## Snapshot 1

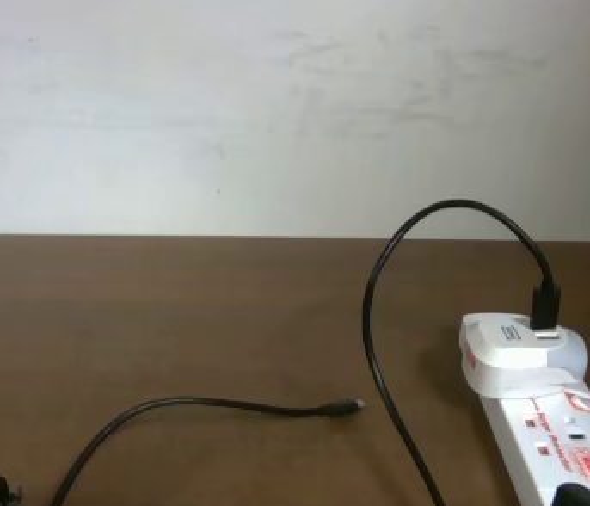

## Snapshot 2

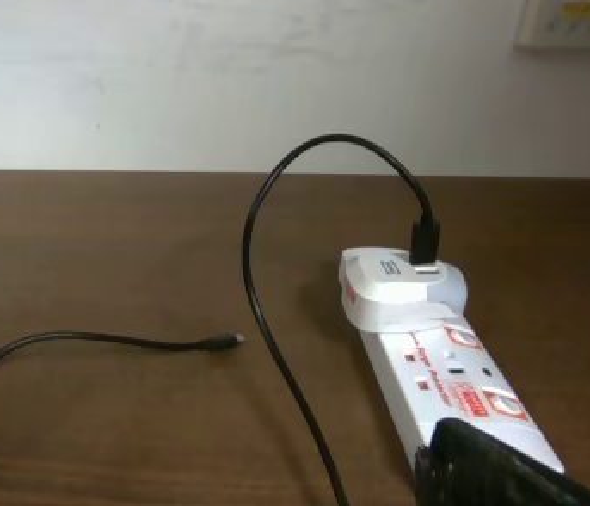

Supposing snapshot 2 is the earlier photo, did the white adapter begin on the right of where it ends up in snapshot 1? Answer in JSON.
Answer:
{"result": "no"}
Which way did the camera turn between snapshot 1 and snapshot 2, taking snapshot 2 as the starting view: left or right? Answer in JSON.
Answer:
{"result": "left"}
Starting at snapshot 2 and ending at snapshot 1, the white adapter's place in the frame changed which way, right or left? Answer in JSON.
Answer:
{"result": "right"}
